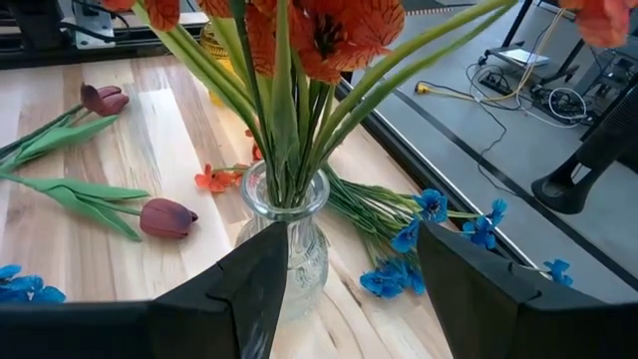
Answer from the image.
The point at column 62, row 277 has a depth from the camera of 26.3 cm.
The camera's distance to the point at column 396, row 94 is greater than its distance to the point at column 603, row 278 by 91.3 cm.
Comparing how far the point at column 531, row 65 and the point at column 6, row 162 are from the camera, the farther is the point at column 531, row 65.
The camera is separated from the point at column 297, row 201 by 17.0 cm.
